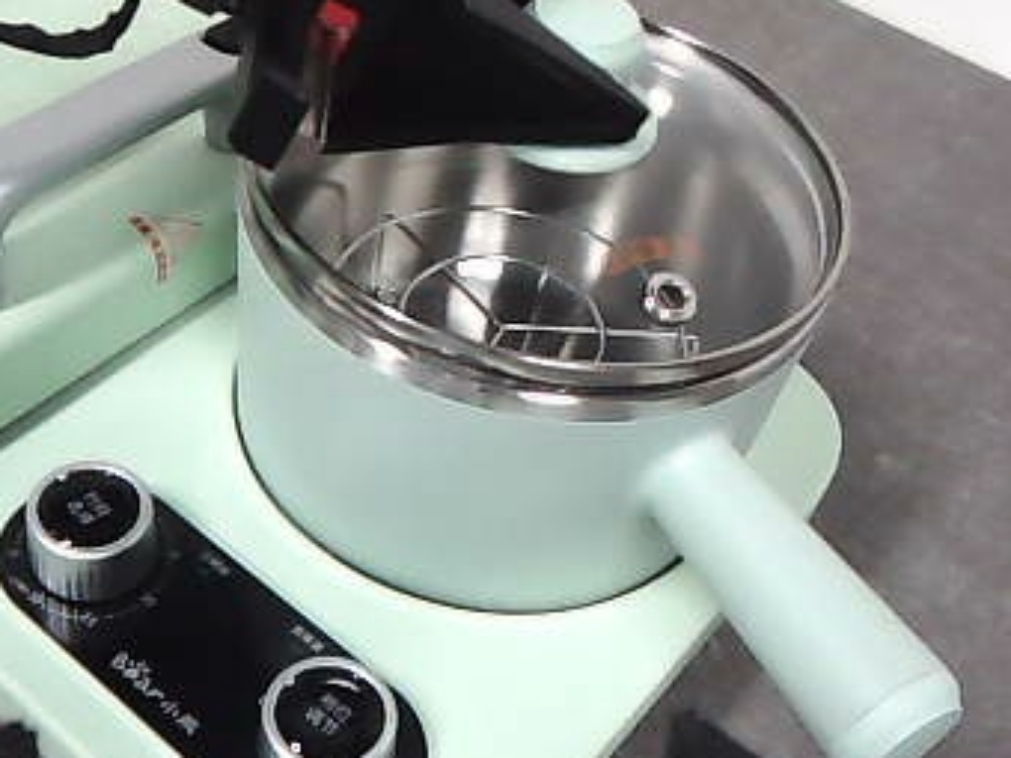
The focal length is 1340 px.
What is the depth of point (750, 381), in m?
0.316
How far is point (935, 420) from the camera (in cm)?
50.5
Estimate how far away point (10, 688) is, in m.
0.337
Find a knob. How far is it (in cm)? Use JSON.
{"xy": [331, 714], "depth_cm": 31.7}
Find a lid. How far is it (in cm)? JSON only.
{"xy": [521, 269], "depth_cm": 40.1}
